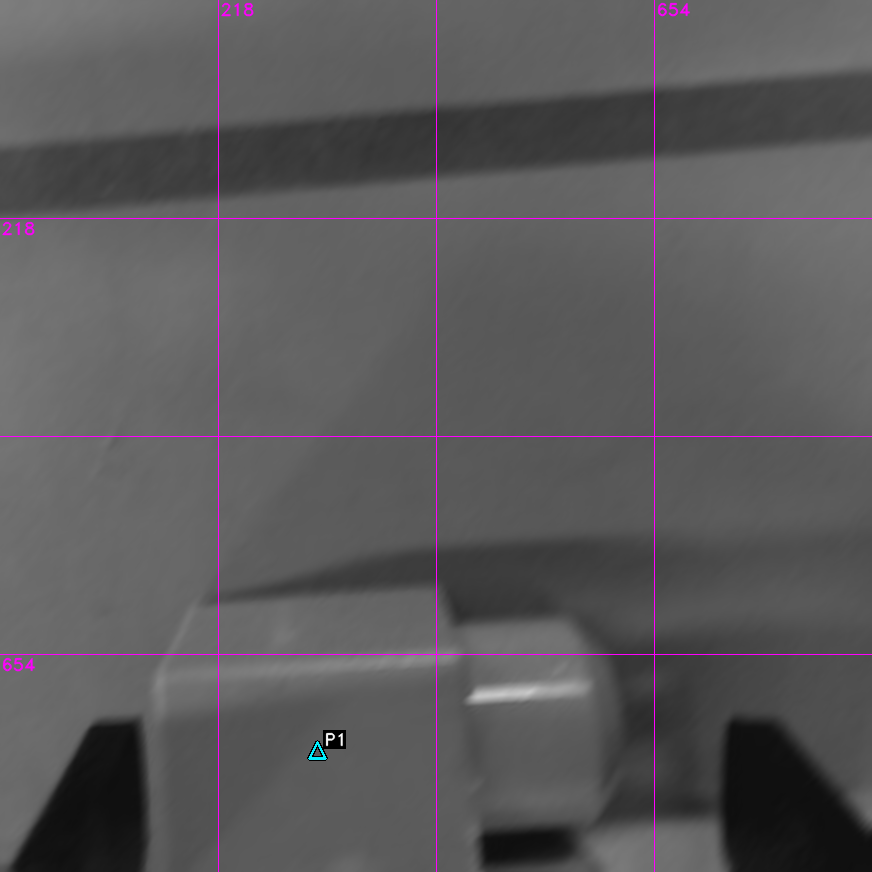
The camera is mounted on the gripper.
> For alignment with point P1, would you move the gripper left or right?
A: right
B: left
B
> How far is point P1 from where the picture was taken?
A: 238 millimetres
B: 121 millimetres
B
